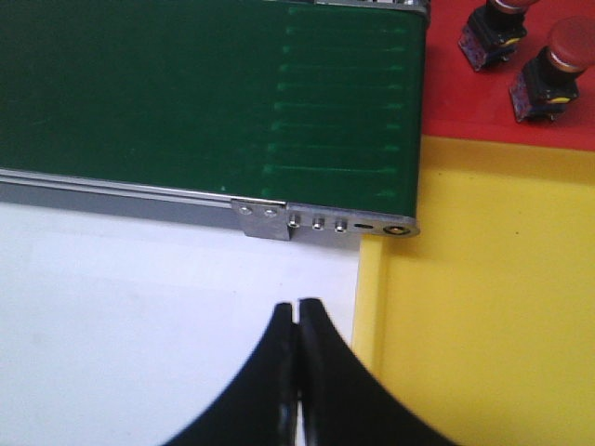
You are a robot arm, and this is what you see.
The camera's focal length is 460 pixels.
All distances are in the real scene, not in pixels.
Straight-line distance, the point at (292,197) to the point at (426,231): 116 mm.
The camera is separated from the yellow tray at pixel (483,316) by 310 mm.
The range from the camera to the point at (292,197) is 273 mm.
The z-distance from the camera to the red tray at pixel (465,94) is 370 mm.
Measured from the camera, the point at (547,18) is 395 mm away.
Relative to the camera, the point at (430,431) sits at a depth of 63 mm.
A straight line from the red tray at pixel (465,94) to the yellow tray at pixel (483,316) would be 176 mm long.
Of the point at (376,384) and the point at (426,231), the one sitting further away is the point at (426,231).
